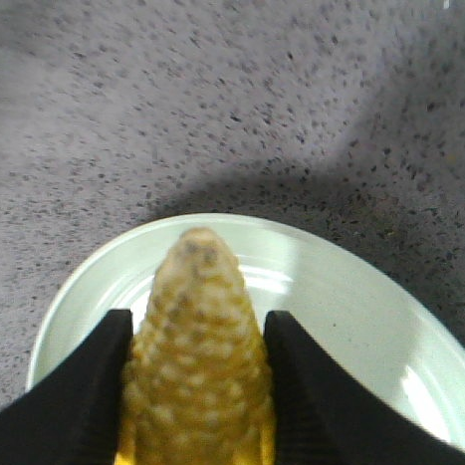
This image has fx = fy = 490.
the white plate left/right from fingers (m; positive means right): 0.058
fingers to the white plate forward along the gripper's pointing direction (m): 0.032
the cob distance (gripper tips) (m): 0.034
